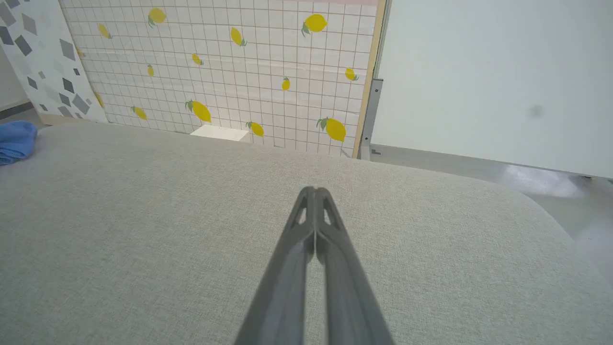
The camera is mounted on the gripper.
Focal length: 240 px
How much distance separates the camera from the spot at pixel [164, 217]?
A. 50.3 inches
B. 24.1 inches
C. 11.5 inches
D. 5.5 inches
C.

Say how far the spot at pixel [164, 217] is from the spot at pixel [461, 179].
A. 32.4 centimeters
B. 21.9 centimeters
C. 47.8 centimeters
C.

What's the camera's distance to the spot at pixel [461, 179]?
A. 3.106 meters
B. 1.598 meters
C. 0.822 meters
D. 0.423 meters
D.

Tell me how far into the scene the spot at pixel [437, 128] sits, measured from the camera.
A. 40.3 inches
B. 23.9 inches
A.

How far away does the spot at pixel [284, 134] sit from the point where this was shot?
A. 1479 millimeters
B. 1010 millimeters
B.

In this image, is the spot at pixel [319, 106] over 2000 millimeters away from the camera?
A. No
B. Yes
A.

